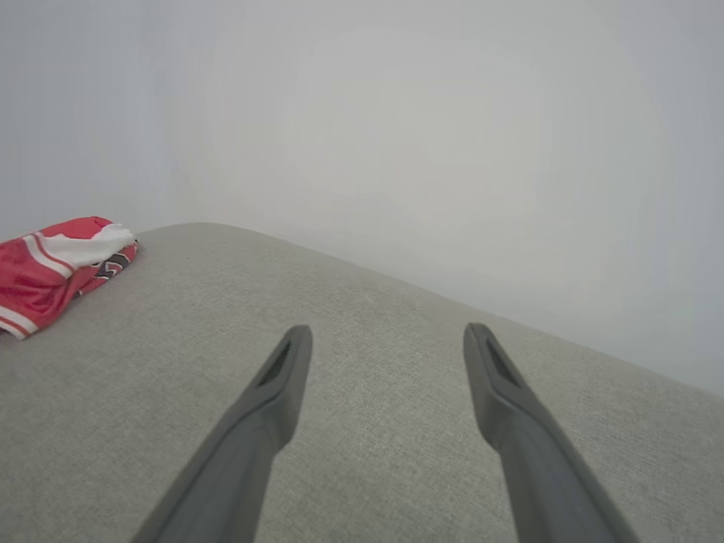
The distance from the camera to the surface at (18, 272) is 0.315 m.
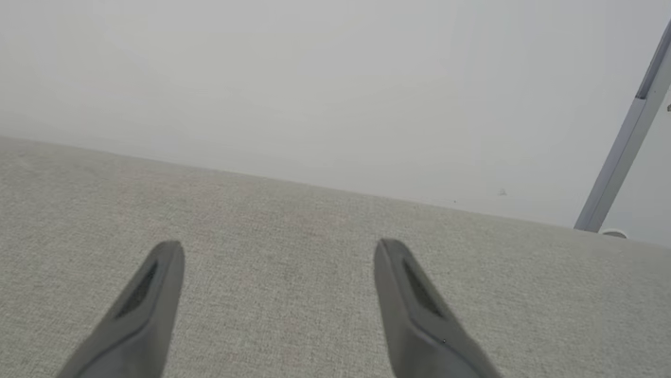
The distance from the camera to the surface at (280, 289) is 0.302 m.
